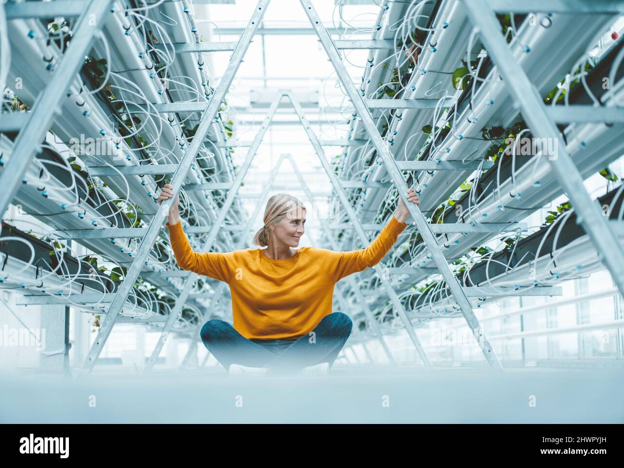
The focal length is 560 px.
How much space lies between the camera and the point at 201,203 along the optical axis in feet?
15.1

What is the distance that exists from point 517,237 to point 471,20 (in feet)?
6.85

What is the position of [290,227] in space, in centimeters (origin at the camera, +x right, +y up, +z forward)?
(-8, 2, 216)

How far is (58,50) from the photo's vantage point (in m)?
1.76

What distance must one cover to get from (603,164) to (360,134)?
2159mm

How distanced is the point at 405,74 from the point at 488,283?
136 cm

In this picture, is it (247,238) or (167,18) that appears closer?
(167,18)

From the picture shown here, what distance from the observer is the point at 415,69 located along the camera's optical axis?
2.57 metres

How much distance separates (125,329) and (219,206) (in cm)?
599

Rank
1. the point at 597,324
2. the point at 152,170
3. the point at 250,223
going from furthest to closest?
the point at 250,223 → the point at 597,324 → the point at 152,170

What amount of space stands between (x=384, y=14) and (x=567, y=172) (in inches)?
60.5

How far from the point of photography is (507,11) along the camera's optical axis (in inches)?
55.7

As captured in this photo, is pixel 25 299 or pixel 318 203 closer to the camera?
pixel 25 299

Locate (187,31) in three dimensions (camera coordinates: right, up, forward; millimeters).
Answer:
(-578, 937, 2597)

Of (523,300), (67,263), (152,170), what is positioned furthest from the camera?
(523,300)

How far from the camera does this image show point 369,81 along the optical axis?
3.05m

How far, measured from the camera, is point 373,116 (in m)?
3.55

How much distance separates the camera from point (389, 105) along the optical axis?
8.71 ft

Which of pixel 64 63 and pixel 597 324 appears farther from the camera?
pixel 597 324

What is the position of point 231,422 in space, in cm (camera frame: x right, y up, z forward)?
(-18, -41, 123)

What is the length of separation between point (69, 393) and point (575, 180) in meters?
1.28

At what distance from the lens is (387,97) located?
321 centimetres

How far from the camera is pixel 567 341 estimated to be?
606cm
